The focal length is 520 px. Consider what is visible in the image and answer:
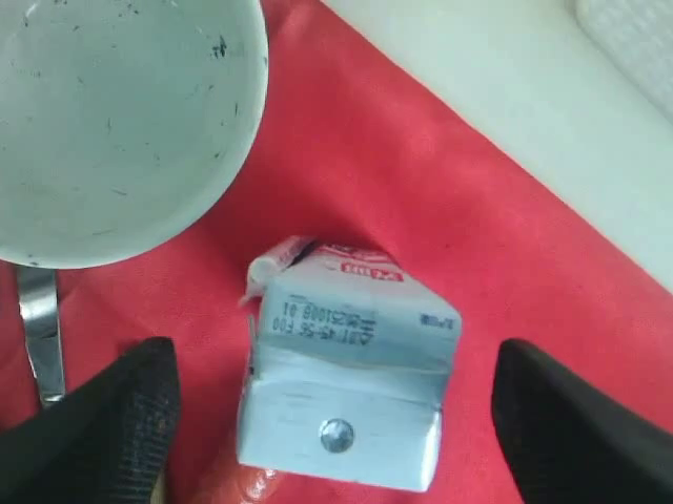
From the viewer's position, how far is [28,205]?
18.7 cm

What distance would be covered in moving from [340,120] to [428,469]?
0.440 ft

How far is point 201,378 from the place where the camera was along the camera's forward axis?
219mm

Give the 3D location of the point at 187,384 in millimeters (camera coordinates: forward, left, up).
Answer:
(219, 62, -65)

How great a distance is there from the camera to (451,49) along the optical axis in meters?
0.212

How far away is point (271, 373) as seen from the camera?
11.5cm

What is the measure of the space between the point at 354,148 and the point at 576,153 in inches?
3.57

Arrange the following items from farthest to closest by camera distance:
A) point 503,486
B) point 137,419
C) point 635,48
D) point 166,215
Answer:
point 503,486, point 635,48, point 166,215, point 137,419

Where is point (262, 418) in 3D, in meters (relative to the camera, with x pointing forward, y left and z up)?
(0.116, 0.016, -0.042)

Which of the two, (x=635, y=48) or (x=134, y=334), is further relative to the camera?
(x=134, y=334)

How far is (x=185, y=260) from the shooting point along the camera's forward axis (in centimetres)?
21.5

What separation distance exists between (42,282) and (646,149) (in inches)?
10.01

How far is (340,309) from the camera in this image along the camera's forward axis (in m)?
0.115

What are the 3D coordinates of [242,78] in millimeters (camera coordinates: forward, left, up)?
(170, 30, 50)

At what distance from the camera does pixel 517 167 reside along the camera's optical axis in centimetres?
20.5

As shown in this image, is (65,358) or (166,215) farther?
(65,358)

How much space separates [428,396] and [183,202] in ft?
0.333

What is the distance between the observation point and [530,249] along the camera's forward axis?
207 millimetres

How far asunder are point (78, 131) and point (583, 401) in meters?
0.200

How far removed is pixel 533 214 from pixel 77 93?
0.615 ft

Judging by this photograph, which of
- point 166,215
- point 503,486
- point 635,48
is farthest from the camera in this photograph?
point 503,486

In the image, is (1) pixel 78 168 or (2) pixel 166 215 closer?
(2) pixel 166 215

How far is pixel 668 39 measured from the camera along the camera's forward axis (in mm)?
174
